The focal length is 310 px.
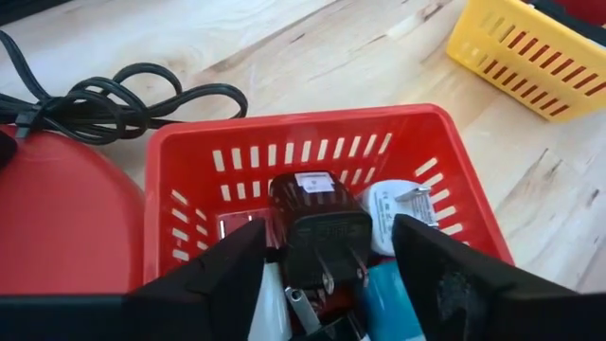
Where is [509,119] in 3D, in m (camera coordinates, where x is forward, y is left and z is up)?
(0.201, -0.136, 0.036)

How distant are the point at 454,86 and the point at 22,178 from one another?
0.785 feet

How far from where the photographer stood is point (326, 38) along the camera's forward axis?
0.210 metres

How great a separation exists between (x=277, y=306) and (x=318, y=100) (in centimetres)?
12.2

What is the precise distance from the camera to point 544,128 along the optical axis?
0.202 metres

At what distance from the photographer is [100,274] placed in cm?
11.2

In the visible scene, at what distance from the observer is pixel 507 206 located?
17.4cm

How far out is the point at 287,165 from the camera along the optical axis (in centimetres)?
12.9

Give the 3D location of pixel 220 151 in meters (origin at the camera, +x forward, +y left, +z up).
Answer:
(0.113, 0.031, 0.008)

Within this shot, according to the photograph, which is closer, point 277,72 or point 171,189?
point 171,189

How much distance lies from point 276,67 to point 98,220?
0.425 ft

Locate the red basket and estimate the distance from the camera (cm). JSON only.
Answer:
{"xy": [189, 162], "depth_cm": 11.2}

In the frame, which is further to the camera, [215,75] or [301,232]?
[215,75]

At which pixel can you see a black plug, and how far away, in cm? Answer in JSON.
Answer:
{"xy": [317, 232], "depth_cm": 10.5}

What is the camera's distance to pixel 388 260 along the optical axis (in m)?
0.121

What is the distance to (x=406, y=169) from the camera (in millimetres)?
137

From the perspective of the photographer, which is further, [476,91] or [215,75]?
[476,91]

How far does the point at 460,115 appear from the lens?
197 mm

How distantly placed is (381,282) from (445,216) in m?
0.036
